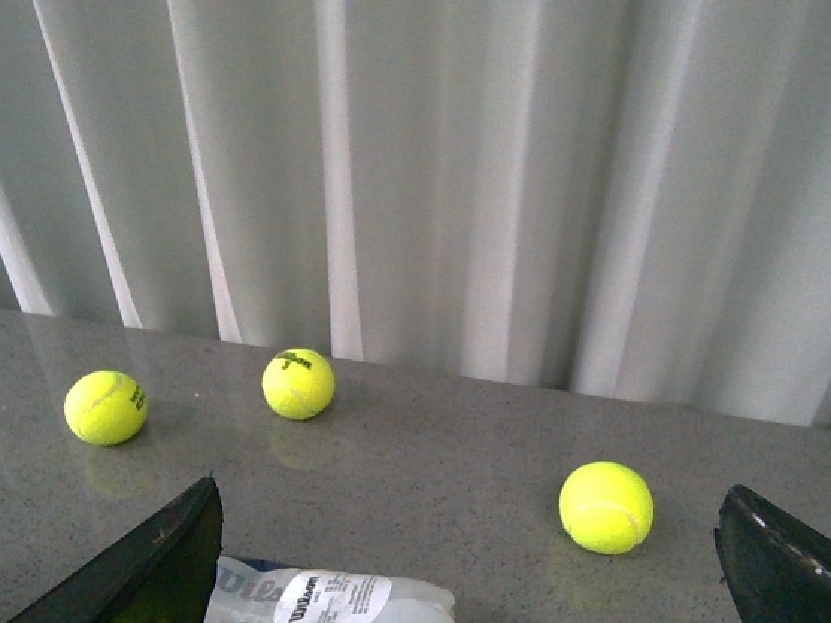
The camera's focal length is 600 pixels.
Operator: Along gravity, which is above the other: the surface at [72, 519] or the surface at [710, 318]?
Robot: It's the surface at [710, 318].
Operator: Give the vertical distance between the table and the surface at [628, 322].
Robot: It's 9.6 centimetres up.
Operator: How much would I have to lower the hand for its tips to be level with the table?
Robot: I'd estimate 28.3 centimetres.
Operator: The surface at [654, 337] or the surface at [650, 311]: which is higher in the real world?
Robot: The surface at [650, 311] is higher.
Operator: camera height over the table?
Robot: The camera is at 35.3 centimetres.
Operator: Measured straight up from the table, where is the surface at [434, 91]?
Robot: It's 29.3 centimetres up.
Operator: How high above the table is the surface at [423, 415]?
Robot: It's 0.0 centimetres up.
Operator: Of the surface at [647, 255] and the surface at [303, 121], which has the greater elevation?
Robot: The surface at [303, 121] is higher.
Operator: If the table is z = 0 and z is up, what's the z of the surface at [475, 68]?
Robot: It's 31.4 centimetres up.
